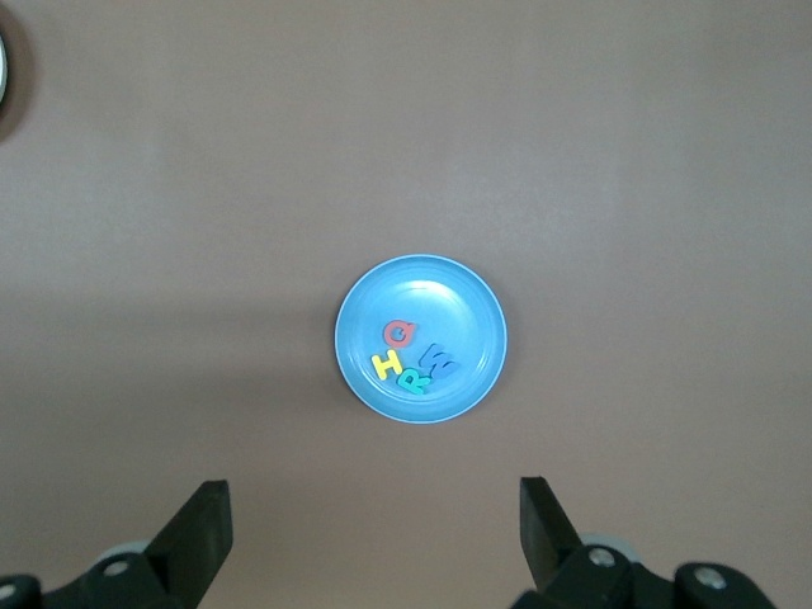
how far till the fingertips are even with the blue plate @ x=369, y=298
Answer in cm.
41.9
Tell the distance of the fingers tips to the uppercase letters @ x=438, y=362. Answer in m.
0.423
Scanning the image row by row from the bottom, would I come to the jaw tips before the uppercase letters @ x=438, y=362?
yes
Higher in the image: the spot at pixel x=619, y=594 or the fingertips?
the fingertips
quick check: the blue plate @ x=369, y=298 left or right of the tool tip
left
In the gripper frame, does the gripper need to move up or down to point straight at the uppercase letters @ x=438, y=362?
down
